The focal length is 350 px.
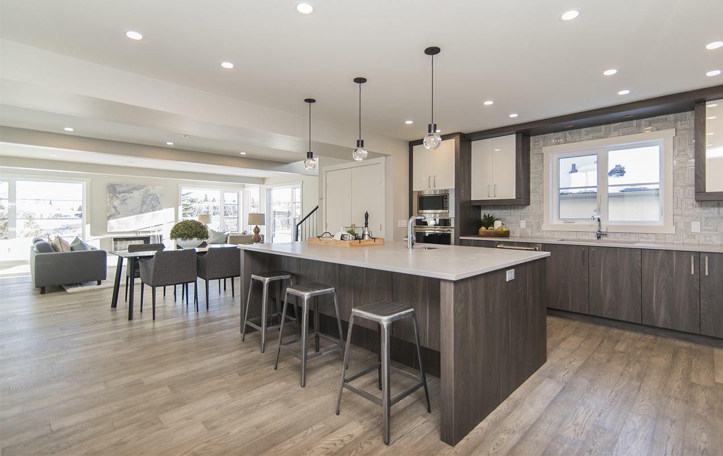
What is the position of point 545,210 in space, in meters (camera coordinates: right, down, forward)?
(2.54, -0.25, 4.79)

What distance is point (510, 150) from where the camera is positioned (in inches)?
189

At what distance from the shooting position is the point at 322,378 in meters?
2.53

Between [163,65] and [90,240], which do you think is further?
[90,240]

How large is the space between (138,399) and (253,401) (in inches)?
28.8

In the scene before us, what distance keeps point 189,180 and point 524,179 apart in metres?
8.84

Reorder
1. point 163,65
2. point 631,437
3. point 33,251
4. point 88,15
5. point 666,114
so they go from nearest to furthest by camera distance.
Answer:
point 631,437 → point 88,15 → point 163,65 → point 666,114 → point 33,251

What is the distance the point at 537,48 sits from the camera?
258 cm

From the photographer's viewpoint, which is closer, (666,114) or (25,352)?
(25,352)

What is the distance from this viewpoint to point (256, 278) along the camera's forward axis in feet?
10.3

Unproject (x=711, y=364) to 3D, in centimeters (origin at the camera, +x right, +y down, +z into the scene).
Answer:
(278, 108, 275)

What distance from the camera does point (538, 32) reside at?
7.77 feet

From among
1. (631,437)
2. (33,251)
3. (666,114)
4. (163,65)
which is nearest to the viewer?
(631,437)

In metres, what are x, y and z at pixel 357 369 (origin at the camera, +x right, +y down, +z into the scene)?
(-0.03, 1.09, 2.67)

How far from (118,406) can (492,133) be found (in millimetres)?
4966

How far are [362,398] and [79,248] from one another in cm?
613

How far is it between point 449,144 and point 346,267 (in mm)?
3088

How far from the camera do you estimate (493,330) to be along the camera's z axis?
2100mm

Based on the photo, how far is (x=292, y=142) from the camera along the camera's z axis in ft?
14.8

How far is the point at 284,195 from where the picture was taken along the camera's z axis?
10203mm

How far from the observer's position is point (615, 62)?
2.81 meters

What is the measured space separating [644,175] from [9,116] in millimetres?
8026

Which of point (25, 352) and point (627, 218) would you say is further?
point (627, 218)
